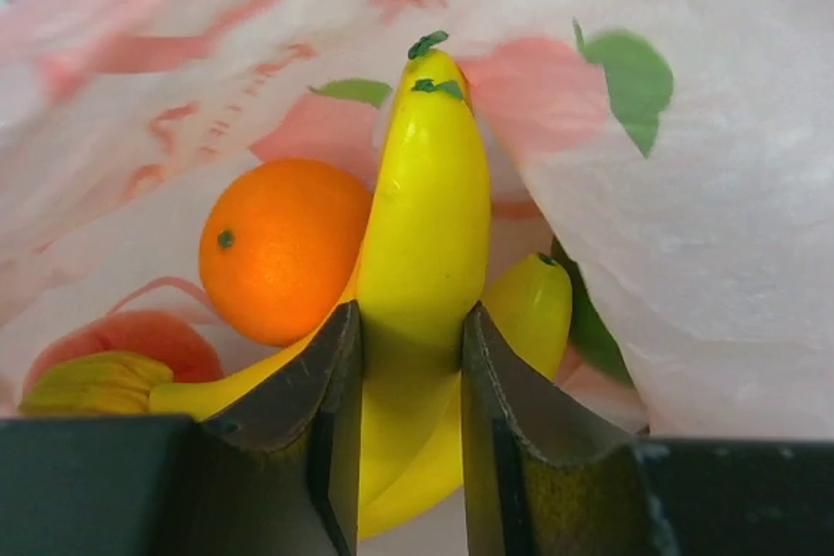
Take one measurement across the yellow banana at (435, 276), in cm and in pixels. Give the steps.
Actual size ≈ 3.0 cm
Endpoints: (360, 266), (484, 284)
Size in pixels = √((484 − 360)² + (284 − 266)²) = 125 px
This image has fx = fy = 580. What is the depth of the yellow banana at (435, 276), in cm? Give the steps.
Depth = focal length × actual size / size in pixels = 580 × 3.0 / 125 = 13.9 cm
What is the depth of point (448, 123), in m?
0.125
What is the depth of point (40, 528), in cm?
3.0
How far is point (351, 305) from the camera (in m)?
0.141
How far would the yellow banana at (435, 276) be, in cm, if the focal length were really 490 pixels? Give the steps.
Depth = focal length × actual size / size in pixels = 490 × 3.0 / 125 = 11.8 cm
